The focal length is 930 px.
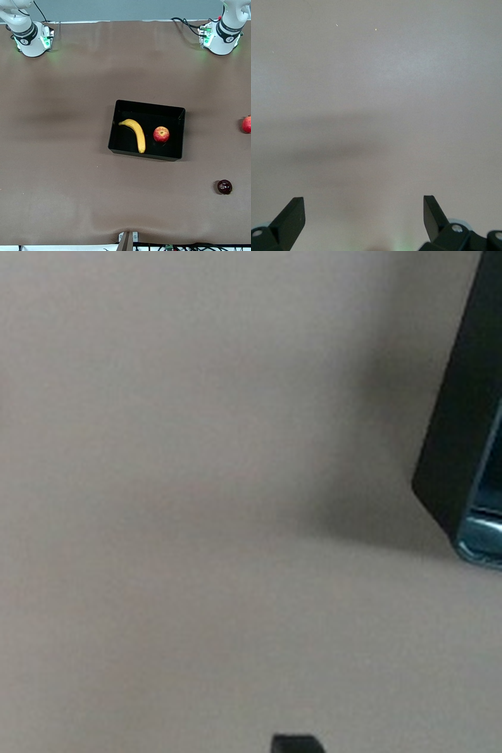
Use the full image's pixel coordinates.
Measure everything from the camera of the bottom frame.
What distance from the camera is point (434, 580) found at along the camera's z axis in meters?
0.670

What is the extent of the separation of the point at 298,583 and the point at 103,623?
0.446ft

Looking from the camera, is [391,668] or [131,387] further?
[391,668]

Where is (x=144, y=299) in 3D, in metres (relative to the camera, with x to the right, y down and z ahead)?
(-0.067, -0.129, 0.579)

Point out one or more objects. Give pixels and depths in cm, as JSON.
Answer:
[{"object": "box", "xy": [474, 402], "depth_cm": 56.9}]

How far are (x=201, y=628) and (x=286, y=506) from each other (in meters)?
0.103

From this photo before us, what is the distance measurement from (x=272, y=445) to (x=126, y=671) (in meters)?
0.188

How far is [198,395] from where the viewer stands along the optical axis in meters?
0.604

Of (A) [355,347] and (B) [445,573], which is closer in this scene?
(A) [355,347]

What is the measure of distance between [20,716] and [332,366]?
0.324 metres

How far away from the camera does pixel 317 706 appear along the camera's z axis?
0.684 meters

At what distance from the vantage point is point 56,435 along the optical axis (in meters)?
0.595

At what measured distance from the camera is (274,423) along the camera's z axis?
0.618 m

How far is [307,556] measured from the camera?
2.131 feet

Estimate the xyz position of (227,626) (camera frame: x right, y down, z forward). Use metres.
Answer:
(-0.018, 0.085, 0.654)

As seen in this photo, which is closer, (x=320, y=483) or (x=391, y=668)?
(x=320, y=483)

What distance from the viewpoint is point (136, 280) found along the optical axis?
57.5 centimetres

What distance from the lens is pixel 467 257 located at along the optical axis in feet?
2.003
